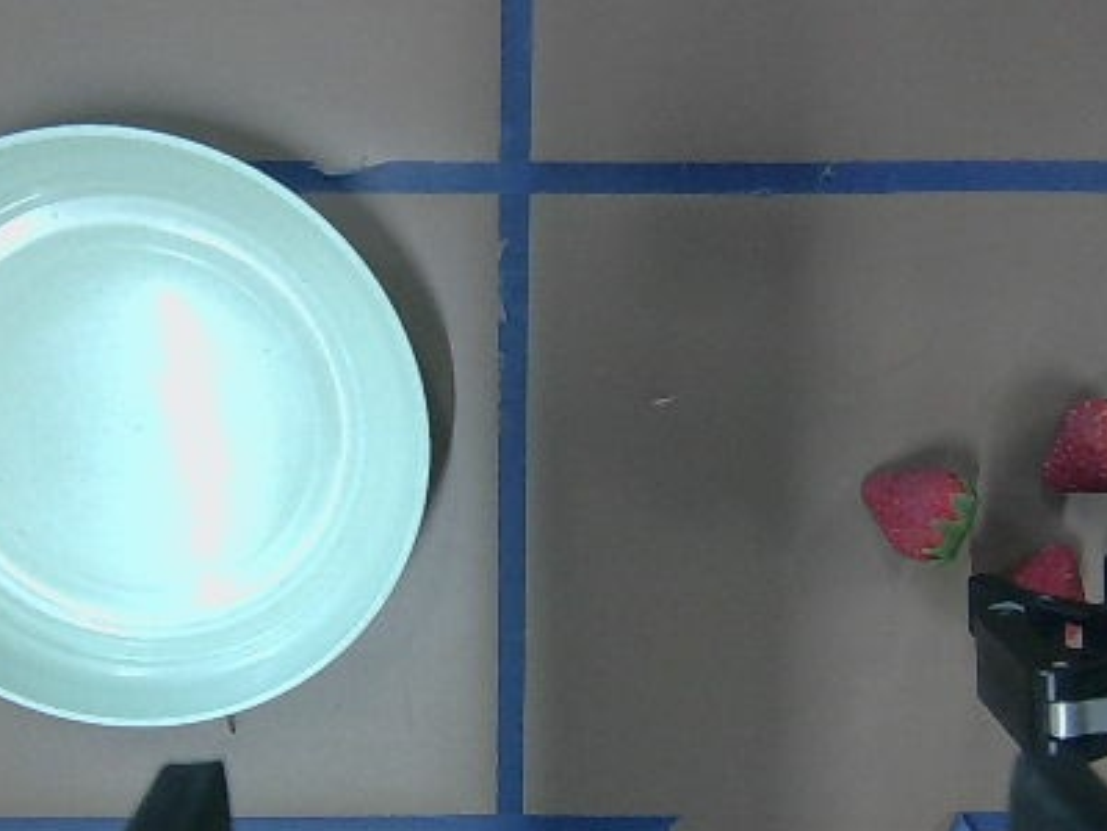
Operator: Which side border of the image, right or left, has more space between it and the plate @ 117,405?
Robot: right
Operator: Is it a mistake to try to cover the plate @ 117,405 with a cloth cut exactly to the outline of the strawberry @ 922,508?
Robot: yes
